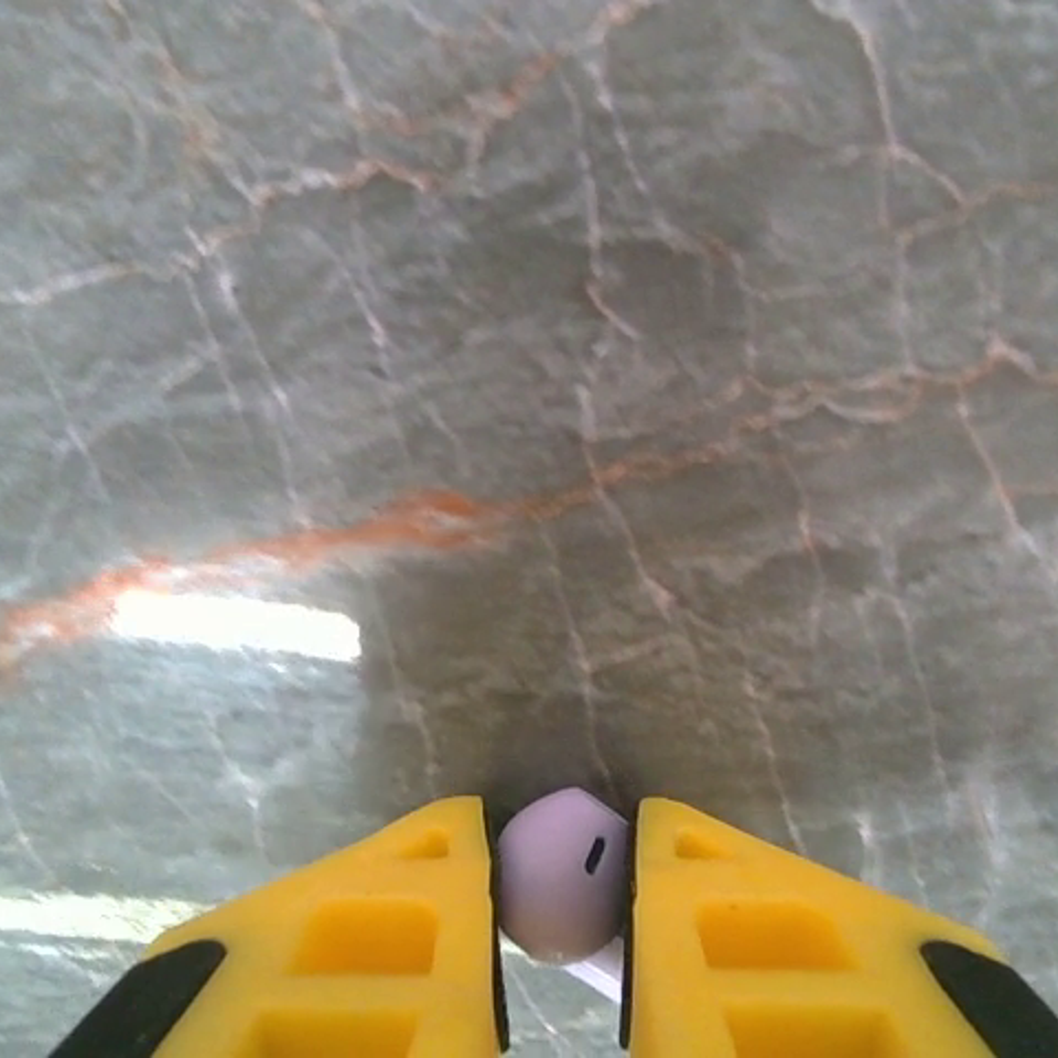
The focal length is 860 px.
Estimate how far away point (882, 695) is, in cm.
8.9
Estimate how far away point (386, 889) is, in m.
0.07
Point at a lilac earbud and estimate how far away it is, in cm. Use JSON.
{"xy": [563, 849], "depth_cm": 8.6}
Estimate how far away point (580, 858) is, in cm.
8.6
